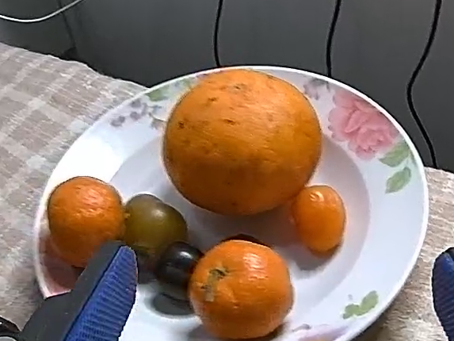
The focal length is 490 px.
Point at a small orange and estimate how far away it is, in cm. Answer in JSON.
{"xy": [239, 283], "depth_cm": 15.7}
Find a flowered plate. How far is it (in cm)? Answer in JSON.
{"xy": [371, 165], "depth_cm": 22.5}
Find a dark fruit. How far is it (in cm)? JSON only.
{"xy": [178, 262], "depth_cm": 19.2}
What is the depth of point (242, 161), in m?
0.192
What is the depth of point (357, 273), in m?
0.184
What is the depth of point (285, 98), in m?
0.210
